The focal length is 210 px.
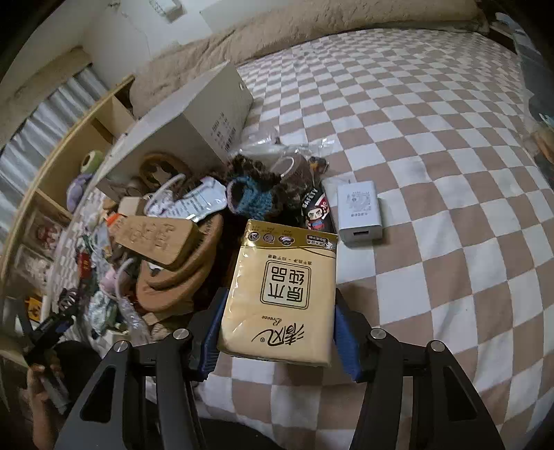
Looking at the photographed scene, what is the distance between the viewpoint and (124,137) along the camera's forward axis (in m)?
0.81

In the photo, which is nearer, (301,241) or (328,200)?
(301,241)

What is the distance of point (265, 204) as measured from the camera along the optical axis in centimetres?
16.8

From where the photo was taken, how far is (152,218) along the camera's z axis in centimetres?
20.0

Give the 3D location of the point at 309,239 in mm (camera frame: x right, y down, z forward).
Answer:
(16, 1, 111)

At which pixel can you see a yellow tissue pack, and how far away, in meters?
[280, 294], 0.095 meters

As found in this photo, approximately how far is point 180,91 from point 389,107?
43.6 centimetres

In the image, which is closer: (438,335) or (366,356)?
(366,356)

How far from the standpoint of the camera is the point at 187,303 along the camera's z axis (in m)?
0.15

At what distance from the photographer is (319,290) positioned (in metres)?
0.10

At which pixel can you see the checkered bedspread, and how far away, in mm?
[433, 173], 165 mm

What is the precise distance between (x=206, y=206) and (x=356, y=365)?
0.18m

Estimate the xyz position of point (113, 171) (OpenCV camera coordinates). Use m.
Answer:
(-0.299, -0.119, 0.286)

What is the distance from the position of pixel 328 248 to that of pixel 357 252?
0.07 meters

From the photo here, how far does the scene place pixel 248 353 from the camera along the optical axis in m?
0.08

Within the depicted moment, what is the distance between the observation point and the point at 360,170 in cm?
20.3

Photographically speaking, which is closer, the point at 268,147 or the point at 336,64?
the point at 268,147

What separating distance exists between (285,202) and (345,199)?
50 mm

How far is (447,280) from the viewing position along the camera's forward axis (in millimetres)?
121
